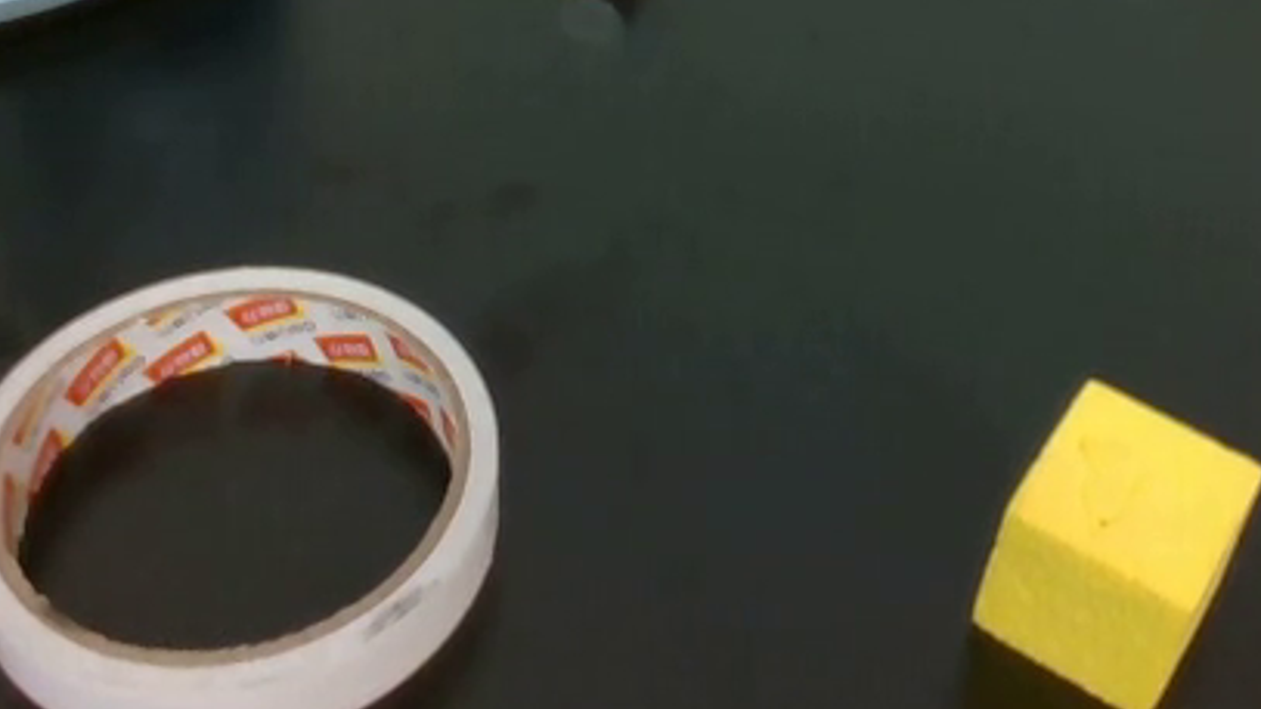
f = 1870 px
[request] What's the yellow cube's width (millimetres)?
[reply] around 37 millimeters
